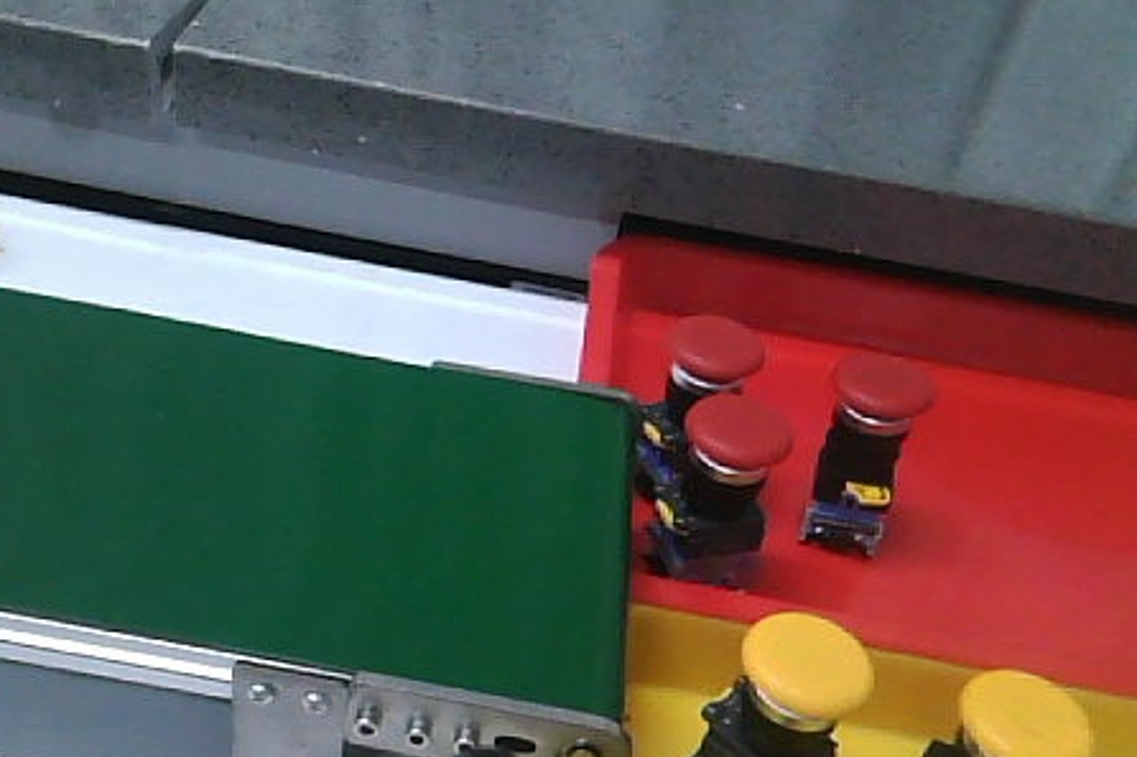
Moving sideways, through which edge could the round red mushroom-head button near [893, 388] leave the frame after the shorter trip: left or right?

Right

Would cropping away the left half of the photo leave the round red mushroom-head button near [893, 388] in it?

Yes

